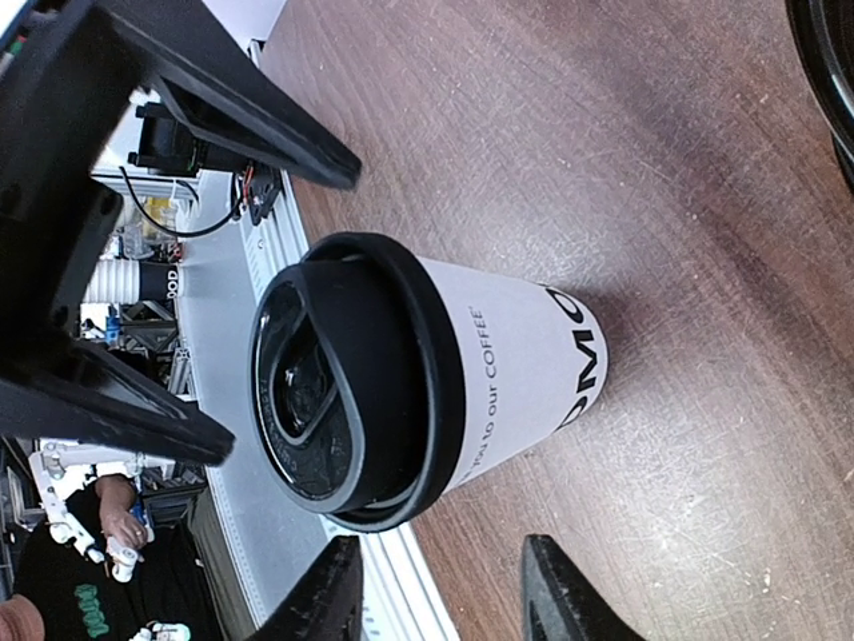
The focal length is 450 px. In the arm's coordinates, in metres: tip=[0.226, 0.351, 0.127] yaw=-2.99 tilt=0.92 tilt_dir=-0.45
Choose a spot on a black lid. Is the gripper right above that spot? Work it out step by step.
Black lid: at (360, 393)
Spot straight below the gripper: (642, 455)
Error right in the image: about -0.010 m
Error up in the image: about 0.039 m
Image right, in the arm's axes = (cos(yaw), sin(yaw)) = (cos(-2.99), sin(-2.99)) = (-0.989, -0.151)
Image up, in the arm's axes = (-sin(yaw), cos(yaw)) = (0.151, -0.989)
Move = error right * image right + error up * image up = -0.010 * (-0.989, -0.151) + 0.039 * (0.151, -0.989) = (0.016, -0.037) m
Goal = tip + move = (0.226, 0.351) + (0.016, -0.037) = (0.242, 0.314) m
Distance to move = sqrt(0.016^2 + (-0.037)^2) = 0.040 m
Lined up (within 0.02 m)? 0.040 >= 0.02, so no
